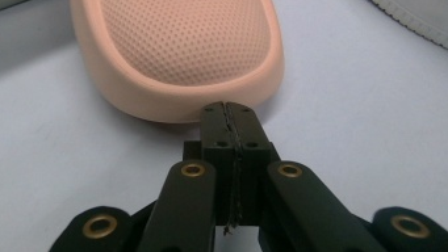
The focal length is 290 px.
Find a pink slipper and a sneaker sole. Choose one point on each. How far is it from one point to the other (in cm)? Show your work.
Pink slipper: at (181, 33), depth ≈ 11.0 cm
Sneaker sole: at (427, 5), depth ≈ 15.5 cm
Difference in the image plane ≈ 13.5 cm
Depth difference = 15.5 − 11.0 = 4.5 cm
Total distance = √(difference in the image plane² + depth difference²) = √(13.5² + 4.5²) = 14.2 cm
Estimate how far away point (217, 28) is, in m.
0.114
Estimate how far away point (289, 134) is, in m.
0.129
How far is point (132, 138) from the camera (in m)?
0.121
